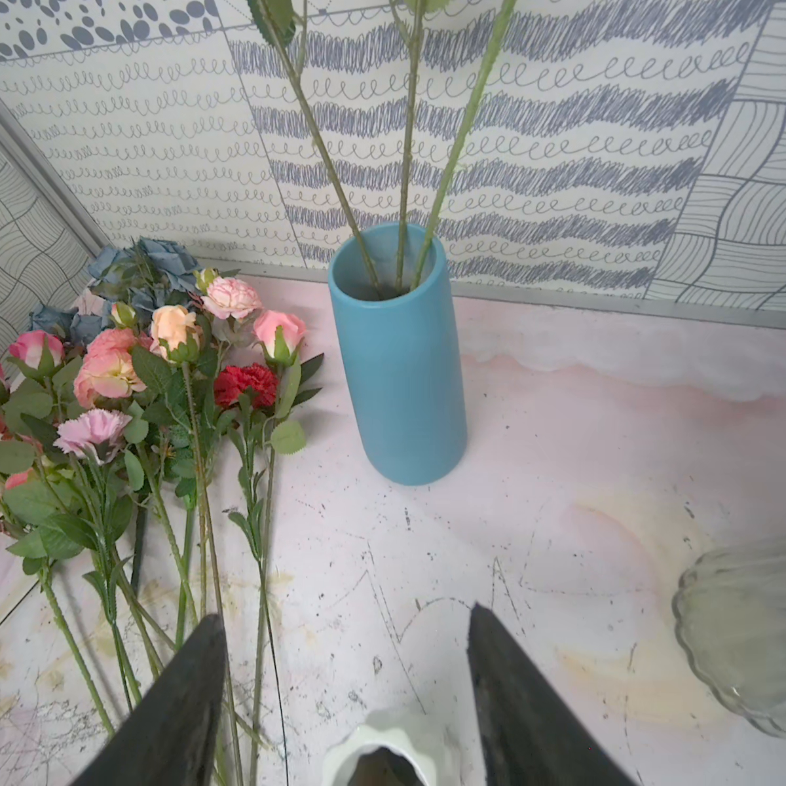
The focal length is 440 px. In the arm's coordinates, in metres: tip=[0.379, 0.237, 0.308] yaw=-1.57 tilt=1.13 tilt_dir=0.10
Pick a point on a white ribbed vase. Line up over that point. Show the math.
White ribbed vase: at (390, 739)
Where the gripper would land: (425, 716)
Error right in the image ≈ -0.004 m
Error up in the image ≈ -0.015 m
Image right, in the arm's axes = (cos(yaw), sin(yaw)) = (cos(-1.57), sin(-1.57)) = (0.001, -1.000)
Image up, in the arm's axes = (-sin(yaw), cos(yaw)) = (1.000, 0.001)
Move = error right × image right + error up × image up = -0.004 × (0.001, -1.000) + (-0.015) × (1.000, 0.001) = (-0.015, 0.004) m
Target = tip + move = (0.379, 0.237) + (-0.015, 0.004) = (0.364, 0.241) m
Length of the move = √((-0.015)² + 0.004²) = 0.016 m
Lined up to begin with (within 0.02 m)? 0.016 < 0.02, so yes
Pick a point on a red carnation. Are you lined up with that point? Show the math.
Red carnation: at (246, 384)
Where the gripper would land: (425, 716)
Error right in the image ≈ -0.147 m
Error up in the image ≈ 0.254 m
Image right, in the arm's axes = (cos(yaw), sin(yaw)) = (cos(-1.57), sin(-1.57)) = (0.001, -1.000)
Image up, in the arm's axes = (-sin(yaw), cos(yaw)) = (1.000, 0.001)
Move = error right × image right + error up × image up = -0.147 × (0.001, -1.000) + 0.254 × (1.000, 0.001) = (0.254, 0.147) m
Target = tip + move = (0.379, 0.237) + (0.254, 0.147) = (0.633, 0.384) m
Length of the move = √(0.254² + 0.147²) = 0.293 m
Lined up (within 0.02 m)? 0.293 ≥ 0.02, so no
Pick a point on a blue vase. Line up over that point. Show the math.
Blue vase: at (397, 368)
Where the gripper would land: (425, 716)
Error right in the image ≈ 0.011 m, after correcting for the viewing angle (in raw pixels, the point is left of the landing spot)
Error up in the image ≈ 0.159 m
Image right, in the arm's axes = (cos(yaw), sin(yaw)) = (cos(-1.57), sin(-1.57)) = (0.001, -1.000)
Image up, in the arm's axes = (-sin(yaw), cos(yaw)) = (1.000, 0.001)
Move = error right × image right + error up × image up = 0.011 × (0.001, -1.000) + 0.159 × (1.000, 0.001) = (0.159, -0.011) m
Target = tip + move = (0.379, 0.237) + (0.159, -0.011) = (0.538, 0.226) m
Length of the move = √(0.159² + (-0.011)²) = 0.159 m
Lined up to begin with (within 0.02 m)? 0.159 ≥ 0.02, so no
